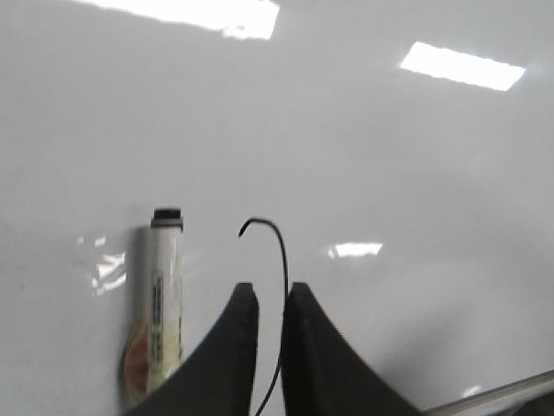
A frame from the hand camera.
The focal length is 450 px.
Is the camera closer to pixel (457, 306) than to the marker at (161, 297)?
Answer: nope
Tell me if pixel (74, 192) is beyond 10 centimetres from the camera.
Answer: yep
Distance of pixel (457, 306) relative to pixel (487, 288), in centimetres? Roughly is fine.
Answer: It comes to 4 centimetres.
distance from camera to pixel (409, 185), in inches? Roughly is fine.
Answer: Its depth is about 13 inches.
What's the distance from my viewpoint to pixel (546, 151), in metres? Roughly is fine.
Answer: 0.44 metres, roughly.
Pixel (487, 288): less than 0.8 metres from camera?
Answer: yep
